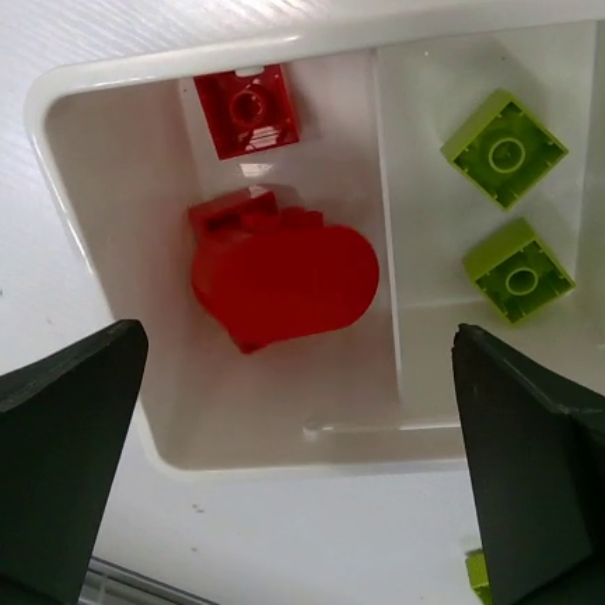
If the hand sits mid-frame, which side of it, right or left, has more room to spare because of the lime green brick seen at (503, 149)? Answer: Left
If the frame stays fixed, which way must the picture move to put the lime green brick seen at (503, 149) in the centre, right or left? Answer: Left
